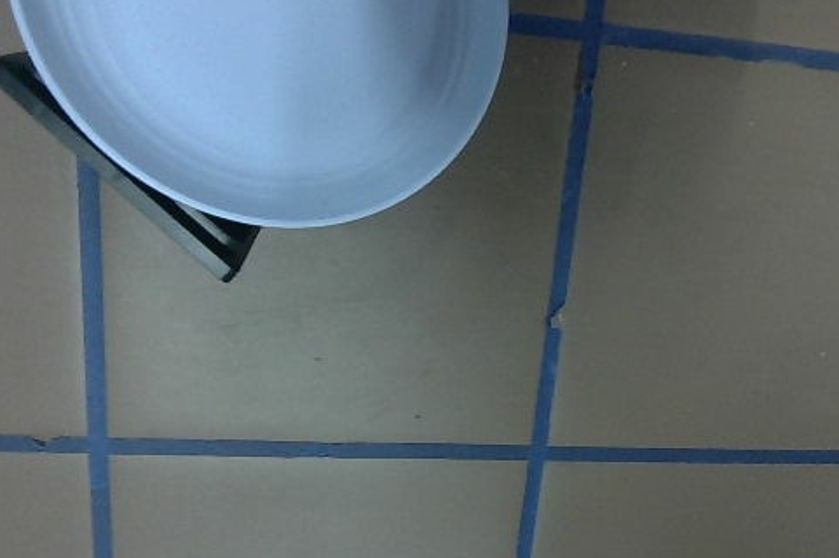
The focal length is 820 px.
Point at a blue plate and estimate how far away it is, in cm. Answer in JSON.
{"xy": [260, 44], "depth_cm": 36.8}
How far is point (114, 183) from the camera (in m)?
0.344
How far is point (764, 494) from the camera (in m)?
0.538
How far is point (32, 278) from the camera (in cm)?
40.9
